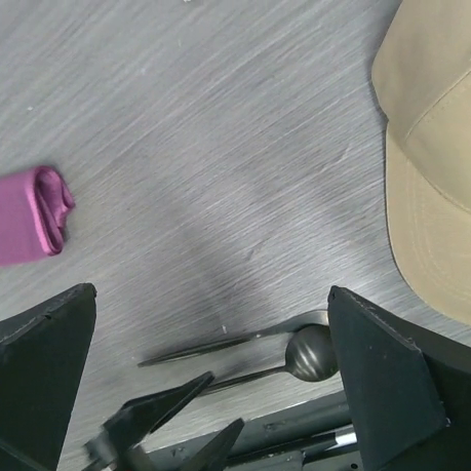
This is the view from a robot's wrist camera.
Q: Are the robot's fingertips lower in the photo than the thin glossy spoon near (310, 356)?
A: no
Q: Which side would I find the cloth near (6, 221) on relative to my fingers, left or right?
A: left
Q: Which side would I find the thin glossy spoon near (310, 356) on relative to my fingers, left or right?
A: right
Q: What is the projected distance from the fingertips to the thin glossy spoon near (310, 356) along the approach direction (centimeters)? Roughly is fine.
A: approx. 7 cm
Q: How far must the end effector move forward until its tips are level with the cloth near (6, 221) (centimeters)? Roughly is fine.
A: approx. 19 cm
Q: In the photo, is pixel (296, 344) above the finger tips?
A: no
